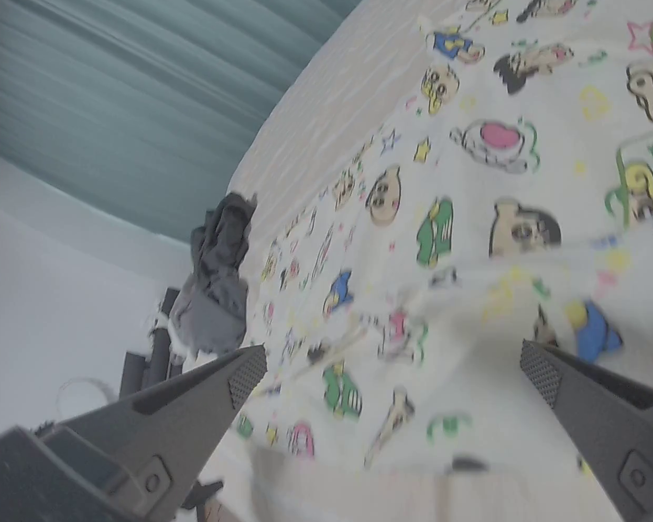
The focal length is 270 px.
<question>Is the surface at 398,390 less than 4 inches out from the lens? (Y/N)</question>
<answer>N.</answer>
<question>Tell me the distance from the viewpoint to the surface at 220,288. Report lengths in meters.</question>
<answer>It's 0.534 meters away.</answer>
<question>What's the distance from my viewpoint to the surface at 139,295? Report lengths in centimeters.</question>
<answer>223.7 centimeters.</answer>
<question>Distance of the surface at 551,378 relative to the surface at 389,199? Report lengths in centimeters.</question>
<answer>~19.0 centimeters</answer>
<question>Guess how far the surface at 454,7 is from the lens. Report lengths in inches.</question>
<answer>That's 8.4 inches.</answer>
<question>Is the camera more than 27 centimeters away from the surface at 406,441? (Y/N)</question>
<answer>N.</answer>
